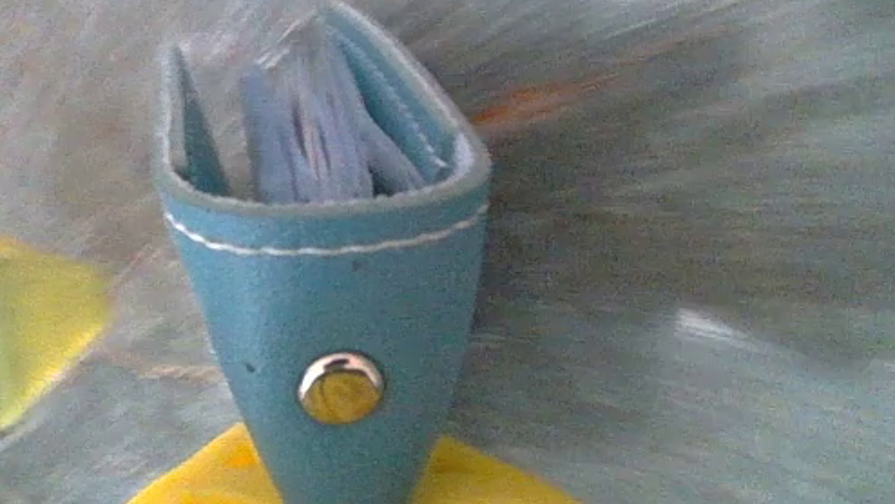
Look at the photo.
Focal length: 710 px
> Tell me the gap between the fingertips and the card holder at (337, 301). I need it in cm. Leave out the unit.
5
